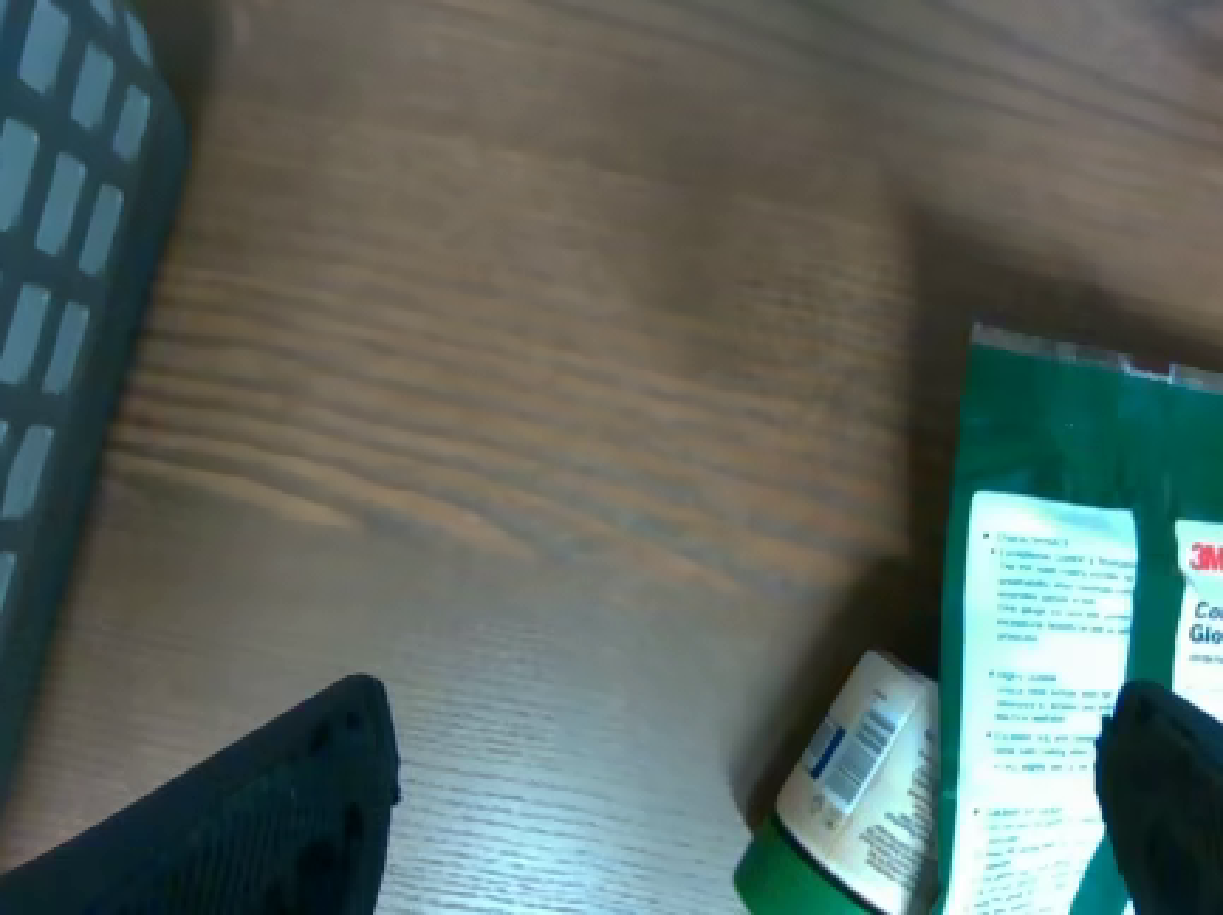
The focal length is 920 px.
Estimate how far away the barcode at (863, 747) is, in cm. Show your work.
Real size ≈ 2.7 cm
Edges: (834, 797), (883, 715)
Apparent size = sqrt((883 - 834)^2 + (797 - 715)^2) = 96 px
Distance = focal length * real size / apparent size = 920 * 2.7 / 96 = 25.9 cm
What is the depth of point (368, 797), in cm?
9.3
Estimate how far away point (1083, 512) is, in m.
0.251
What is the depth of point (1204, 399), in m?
0.276
